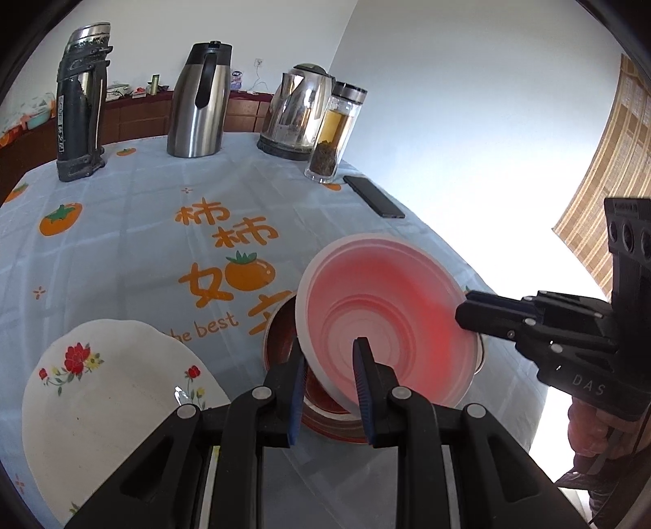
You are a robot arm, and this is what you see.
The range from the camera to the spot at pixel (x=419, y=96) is 1.364 metres.
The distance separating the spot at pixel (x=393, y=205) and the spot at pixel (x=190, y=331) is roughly 0.463 metres.
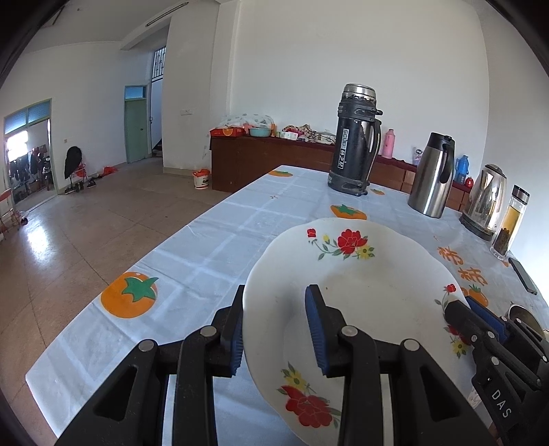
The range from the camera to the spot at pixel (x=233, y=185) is 2.679 metres.
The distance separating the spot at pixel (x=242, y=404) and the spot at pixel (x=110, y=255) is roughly 1.931 metres.
